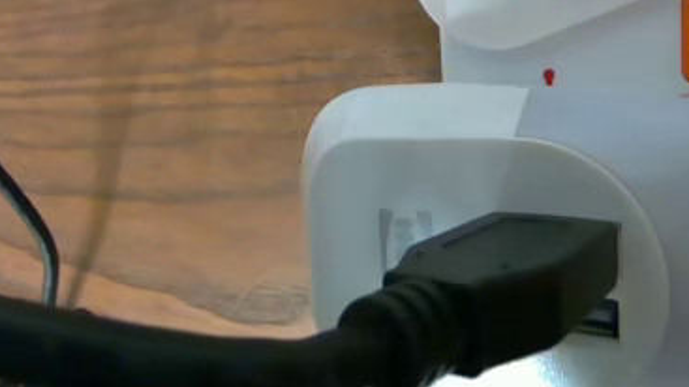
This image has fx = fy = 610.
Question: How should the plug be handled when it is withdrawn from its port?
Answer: It should be gripped by its rigid body and drawn straight out, without pulling on the cord.

Question: For the white adapter located at (648, 235) and pixel (335, 252), which is farther from the camera? Tell me briefly.
Answer: Pixel (335, 252) is the more distant one.

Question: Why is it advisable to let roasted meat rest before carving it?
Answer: Resting allows the juices to redistribute, so that the meat remains moist when it is cut.

Question: Give me the depth of pixel (688, 85). (Unit: cm) Tell me briefly.
Answer: Somewhere near 9.1 centimetres.

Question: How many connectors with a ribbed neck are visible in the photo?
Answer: One such connector is visible.

Question: Is pixel (244, 224) nearer to the camera than pixel (487, 147), or the other way round? Tell me briefly.
Answer: Pixel (487, 147), by the look of it.

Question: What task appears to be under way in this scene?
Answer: A cable appears to be in the process of being connected to or removed from a charging adapter.

Question: For my depth test, please say which of pixel (216, 260) and pixel (481, 104) is the farther object. Tell me briefly.
Answer: Pixel (216, 260), I'd say.

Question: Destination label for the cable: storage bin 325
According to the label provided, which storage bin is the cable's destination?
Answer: Storage bin 325

